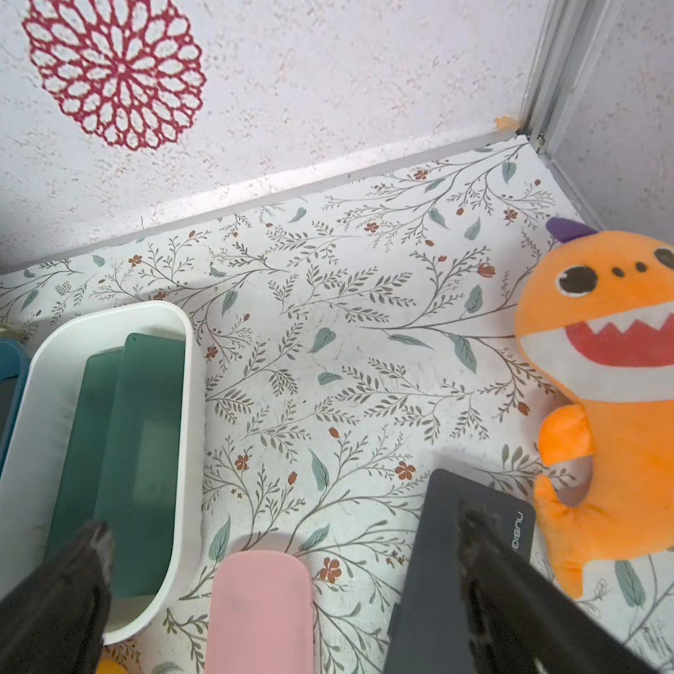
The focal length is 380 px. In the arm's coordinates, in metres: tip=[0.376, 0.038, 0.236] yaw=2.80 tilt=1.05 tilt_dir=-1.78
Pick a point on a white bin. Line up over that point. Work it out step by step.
White bin: at (192, 407)
Going straight down, the gripper lands at: (355, 576)
Gap right in the image: about -0.119 m
Gap up in the image: about 0.110 m
Image right, in the arm's axes = (cos(yaw), sin(yaw)) = (cos(2.80), sin(2.80)) = (-0.942, 0.335)
Image up, in the arm's axes = (-sin(yaw), cos(yaw)) = (-0.335, -0.942)
Move = gap right * image right + gap up * image up = -0.119 * (-0.942, 0.335) + 0.110 * (-0.335, -0.942) = (0.075, -0.143) m
Goal = tip + move = (0.376, 0.038) + (0.075, -0.143) = (0.451, -0.105) m
Distance to move = sqrt(0.075^2 + (-0.143)^2) = 0.161 m
Lined up before moving (within 0.02 m)? 0.161 >= 0.02, so no
